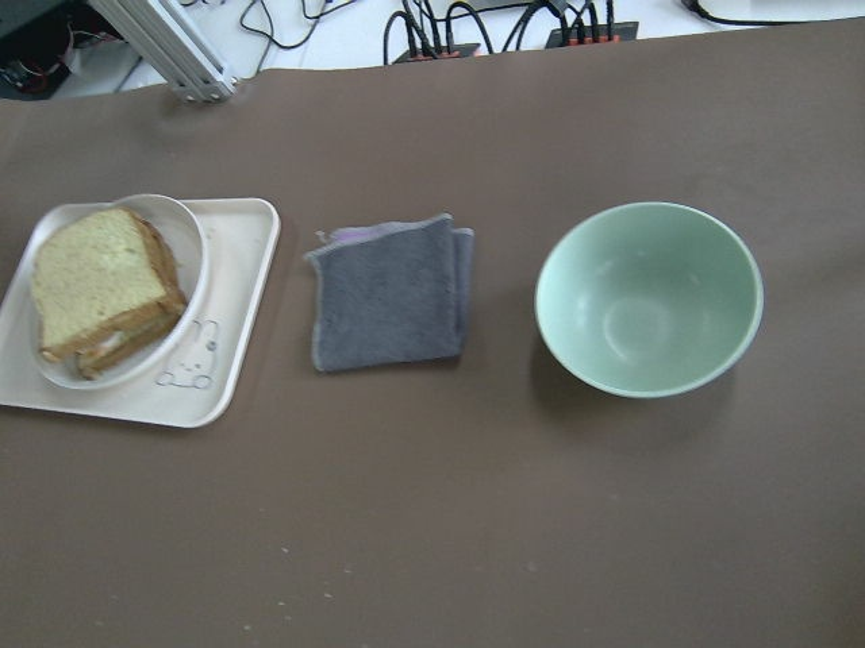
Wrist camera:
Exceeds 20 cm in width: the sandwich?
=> No
